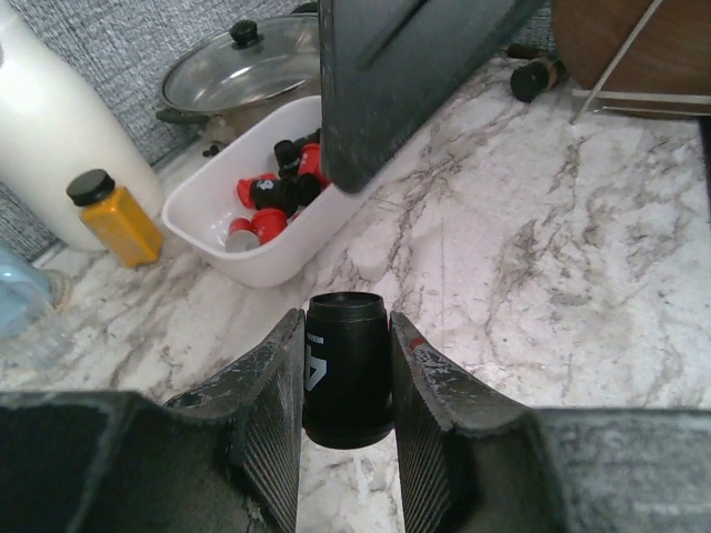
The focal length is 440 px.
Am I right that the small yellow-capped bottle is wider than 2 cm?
yes
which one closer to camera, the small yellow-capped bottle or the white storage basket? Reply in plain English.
The white storage basket, by the look of it.
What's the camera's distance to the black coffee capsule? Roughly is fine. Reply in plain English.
The camera is 13 cm from the black coffee capsule.
